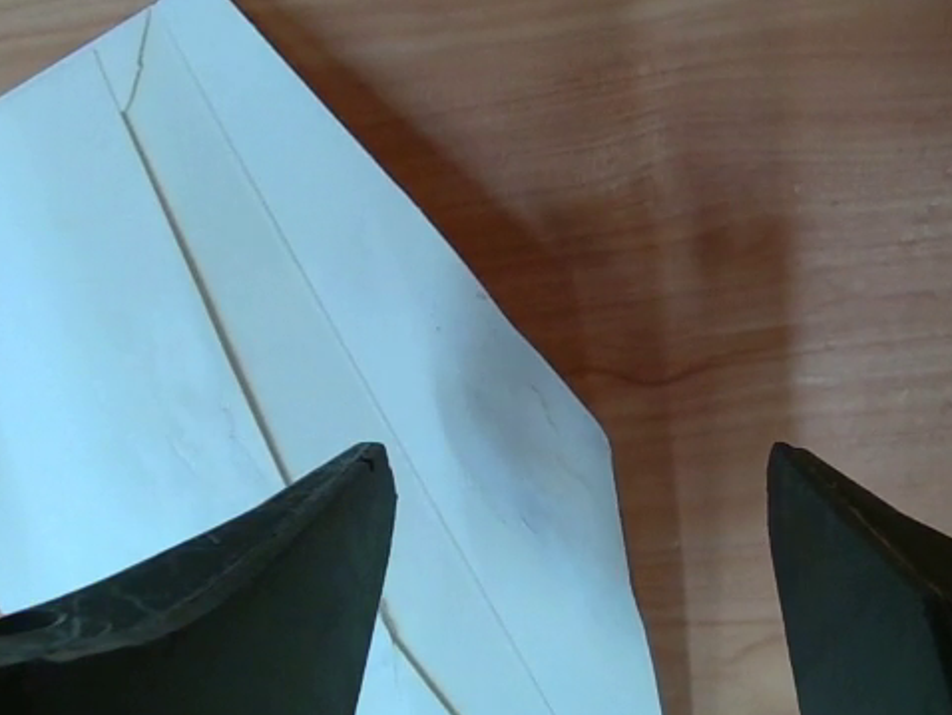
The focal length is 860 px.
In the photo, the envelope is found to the left of the gripper.
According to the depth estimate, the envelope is 0.185 m from the camera.
